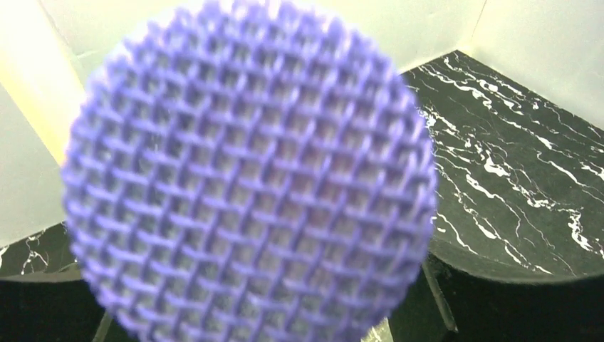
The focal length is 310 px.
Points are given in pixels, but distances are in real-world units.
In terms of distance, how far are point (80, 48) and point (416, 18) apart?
58.0 centimetres

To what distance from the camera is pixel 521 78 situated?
2.179ft

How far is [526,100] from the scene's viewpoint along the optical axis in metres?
0.618

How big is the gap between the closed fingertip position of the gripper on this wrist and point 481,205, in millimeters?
435

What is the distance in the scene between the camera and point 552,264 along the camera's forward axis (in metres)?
0.411

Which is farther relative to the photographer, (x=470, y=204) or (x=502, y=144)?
(x=502, y=144)

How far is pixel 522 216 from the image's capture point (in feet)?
1.497

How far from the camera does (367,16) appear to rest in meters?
0.547

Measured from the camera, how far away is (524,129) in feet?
1.862

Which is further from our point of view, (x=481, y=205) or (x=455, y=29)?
(x=455, y=29)

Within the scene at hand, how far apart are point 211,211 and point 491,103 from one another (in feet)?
2.313

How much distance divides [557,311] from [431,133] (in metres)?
0.575

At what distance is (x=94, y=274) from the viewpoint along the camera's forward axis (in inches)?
2.39

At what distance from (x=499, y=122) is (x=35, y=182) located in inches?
30.78

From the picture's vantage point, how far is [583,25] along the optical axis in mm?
557

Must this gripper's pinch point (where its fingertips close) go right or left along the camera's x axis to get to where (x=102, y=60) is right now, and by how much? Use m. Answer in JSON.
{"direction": "left", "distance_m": 0.237}

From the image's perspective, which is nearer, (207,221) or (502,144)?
(207,221)

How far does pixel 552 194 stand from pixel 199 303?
0.594 m

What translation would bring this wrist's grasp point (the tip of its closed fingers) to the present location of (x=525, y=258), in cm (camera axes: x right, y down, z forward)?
(31.7, 9.9, 26.8)

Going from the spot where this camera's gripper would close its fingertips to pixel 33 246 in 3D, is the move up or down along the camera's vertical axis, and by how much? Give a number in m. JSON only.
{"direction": "down", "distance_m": 0.093}

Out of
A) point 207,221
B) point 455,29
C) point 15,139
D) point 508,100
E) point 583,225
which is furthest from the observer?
point 455,29

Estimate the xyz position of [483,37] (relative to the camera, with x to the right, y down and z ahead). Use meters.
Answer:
(0.446, -0.325, 0.724)

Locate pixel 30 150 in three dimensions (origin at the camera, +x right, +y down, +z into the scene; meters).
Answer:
(-0.350, -0.031, 0.401)

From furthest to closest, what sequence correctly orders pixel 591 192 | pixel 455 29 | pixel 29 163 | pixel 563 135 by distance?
pixel 455 29
pixel 563 135
pixel 591 192
pixel 29 163

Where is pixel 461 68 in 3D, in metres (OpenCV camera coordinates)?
(0.374, -0.239, 0.693)

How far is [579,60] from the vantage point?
0.581 metres
